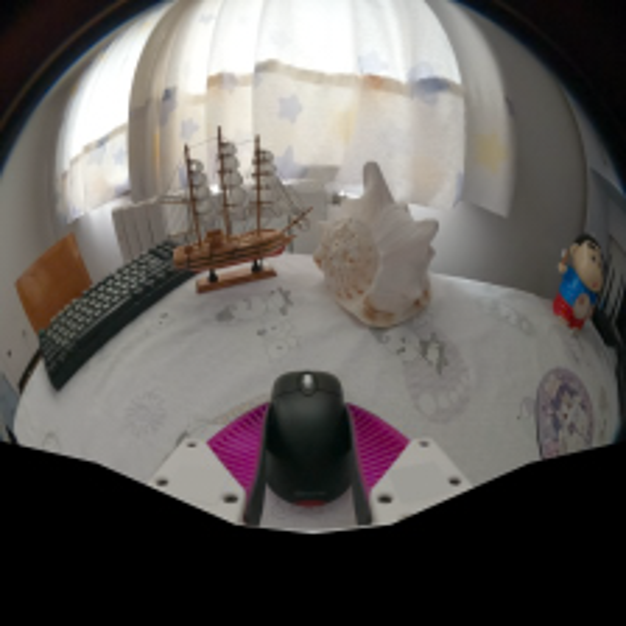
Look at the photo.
- dist point (512, 266) to point (342, 356), in inches?
- 27.1 inches.
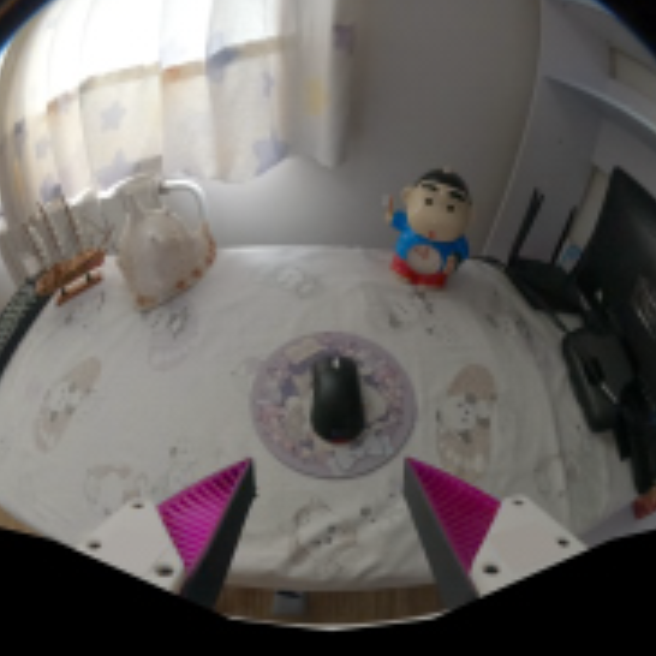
- dist point (117, 272) to point (520, 553), in inches?
- 29.4 inches.
